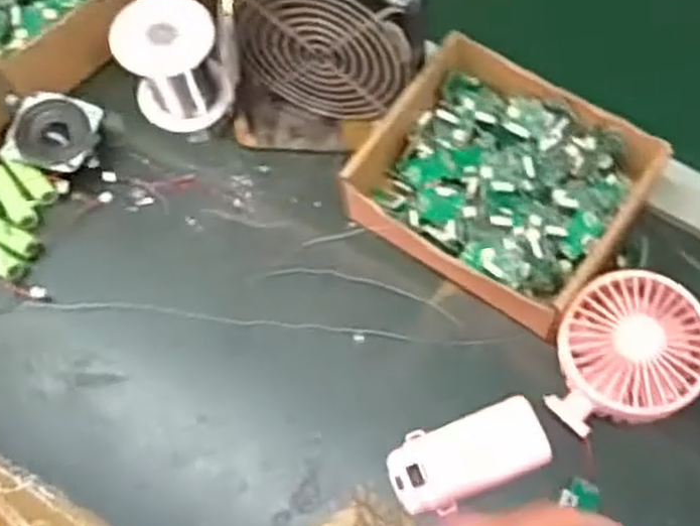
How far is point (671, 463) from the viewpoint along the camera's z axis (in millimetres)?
454

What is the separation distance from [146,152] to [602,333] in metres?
0.34

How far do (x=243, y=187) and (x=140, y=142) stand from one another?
8.4 centimetres

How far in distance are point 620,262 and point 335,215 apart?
193 mm

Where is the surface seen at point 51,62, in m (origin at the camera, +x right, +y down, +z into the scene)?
(-0.202, -0.135, 0.591)

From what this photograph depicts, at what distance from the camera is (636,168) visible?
499 millimetres

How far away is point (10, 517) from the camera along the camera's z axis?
479mm

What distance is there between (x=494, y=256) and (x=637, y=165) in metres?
0.11

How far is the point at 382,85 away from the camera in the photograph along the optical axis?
0.53 metres

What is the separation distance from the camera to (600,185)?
0.51m

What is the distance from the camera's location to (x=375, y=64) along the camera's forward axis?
0.52 m

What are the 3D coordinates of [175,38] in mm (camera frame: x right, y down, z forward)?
(-110, -143, 551)

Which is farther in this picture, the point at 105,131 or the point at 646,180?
the point at 105,131

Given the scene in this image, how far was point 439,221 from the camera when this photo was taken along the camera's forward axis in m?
0.52

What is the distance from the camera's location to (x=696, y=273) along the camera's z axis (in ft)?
1.64

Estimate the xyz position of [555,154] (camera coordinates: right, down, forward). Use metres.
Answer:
(0.136, -0.070, 0.517)

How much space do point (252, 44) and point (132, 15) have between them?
81 millimetres

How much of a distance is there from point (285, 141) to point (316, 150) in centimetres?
2.4

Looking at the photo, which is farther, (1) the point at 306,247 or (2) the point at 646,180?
(1) the point at 306,247

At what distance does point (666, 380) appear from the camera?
0.43 meters
